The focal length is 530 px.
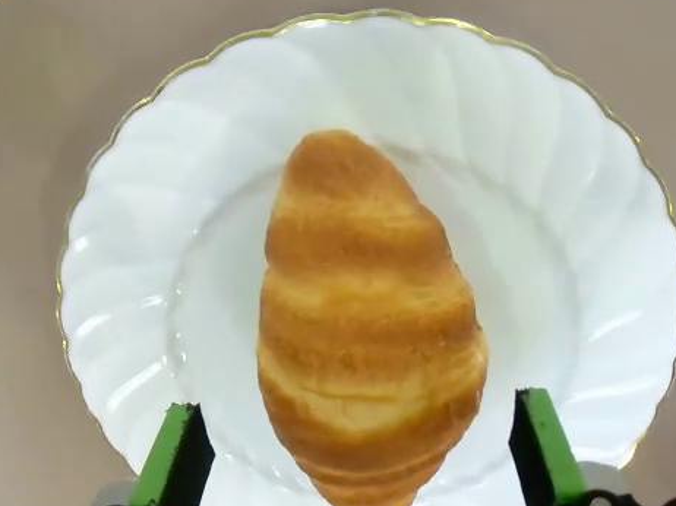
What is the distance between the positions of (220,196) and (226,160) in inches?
0.48

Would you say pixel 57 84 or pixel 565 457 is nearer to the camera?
pixel 565 457

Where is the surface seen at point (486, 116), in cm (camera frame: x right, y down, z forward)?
(4.3, -4.0, 14.7)

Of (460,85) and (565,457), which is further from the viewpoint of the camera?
(460,85)

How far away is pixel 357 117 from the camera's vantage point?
15.5cm

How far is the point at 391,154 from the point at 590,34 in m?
0.071

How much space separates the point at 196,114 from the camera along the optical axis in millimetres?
157

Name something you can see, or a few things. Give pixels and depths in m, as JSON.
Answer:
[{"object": "white plate", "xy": [562, 271], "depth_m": 0.156}]

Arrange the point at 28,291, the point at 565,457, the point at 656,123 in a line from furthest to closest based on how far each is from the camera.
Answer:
the point at 28,291, the point at 656,123, the point at 565,457

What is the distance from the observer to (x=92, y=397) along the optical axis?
187 millimetres

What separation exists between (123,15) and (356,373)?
140 mm

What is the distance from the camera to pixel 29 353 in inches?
7.97

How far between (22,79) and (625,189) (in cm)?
21.2

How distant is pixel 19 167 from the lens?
182 millimetres

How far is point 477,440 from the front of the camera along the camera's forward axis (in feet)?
0.585

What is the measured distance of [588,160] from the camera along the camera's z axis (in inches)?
5.71

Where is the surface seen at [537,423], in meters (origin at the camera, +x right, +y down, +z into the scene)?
(0.046, 0.038, 0.112)

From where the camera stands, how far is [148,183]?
16.5cm
